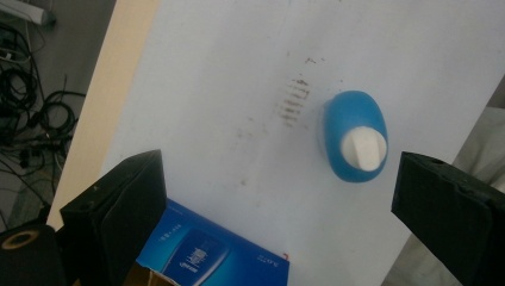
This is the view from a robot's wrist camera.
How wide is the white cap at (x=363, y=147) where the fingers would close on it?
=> around 33 millimetres
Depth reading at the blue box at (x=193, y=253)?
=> around 332 millimetres
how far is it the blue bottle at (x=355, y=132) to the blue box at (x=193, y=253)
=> around 253 millimetres
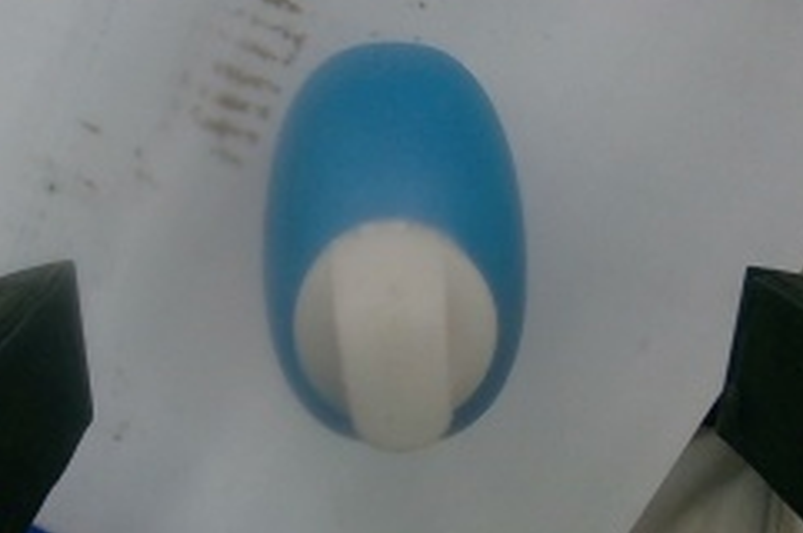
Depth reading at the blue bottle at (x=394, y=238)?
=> around 117 millimetres
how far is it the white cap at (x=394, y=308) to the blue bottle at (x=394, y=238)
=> around 13 millimetres
